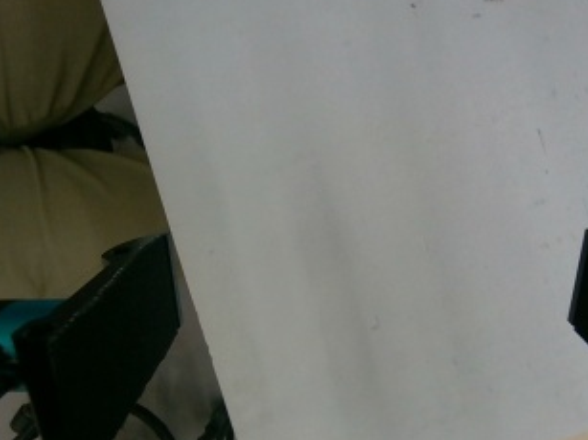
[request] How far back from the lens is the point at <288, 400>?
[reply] 24.7 cm.
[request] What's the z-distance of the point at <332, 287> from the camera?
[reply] 25.0 cm.
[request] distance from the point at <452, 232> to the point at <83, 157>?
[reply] 35.4 cm.
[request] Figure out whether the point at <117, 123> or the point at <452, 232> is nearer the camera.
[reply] The point at <452, 232>.
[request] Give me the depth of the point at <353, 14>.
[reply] 26.1 cm.
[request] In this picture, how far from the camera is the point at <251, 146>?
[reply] 25.9 cm.
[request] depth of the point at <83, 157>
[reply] 42.2 cm.
